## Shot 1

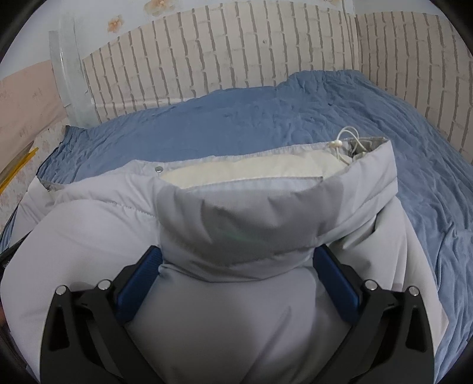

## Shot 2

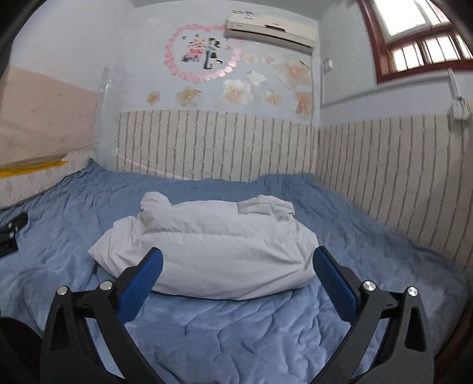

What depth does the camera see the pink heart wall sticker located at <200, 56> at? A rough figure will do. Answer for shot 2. Around 144 cm.
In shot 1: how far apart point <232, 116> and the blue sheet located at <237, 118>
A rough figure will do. About 4 cm.
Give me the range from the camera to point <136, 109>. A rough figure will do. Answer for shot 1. Approximately 110 cm.
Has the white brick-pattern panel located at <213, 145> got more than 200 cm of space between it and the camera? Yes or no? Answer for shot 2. no
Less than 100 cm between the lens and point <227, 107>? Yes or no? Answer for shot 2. no
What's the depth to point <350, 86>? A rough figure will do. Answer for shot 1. 73 cm from the camera.
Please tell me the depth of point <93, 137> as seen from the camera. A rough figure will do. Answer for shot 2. 140 cm from the camera.
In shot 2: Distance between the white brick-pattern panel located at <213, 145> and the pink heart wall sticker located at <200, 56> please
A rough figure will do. The distance is about 99 cm.
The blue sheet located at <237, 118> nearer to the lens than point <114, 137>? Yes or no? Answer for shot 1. yes
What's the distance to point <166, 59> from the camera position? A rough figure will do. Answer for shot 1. Somewhere near 90 cm.
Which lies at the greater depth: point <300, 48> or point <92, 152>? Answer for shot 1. Point <300, 48> sits farther back.
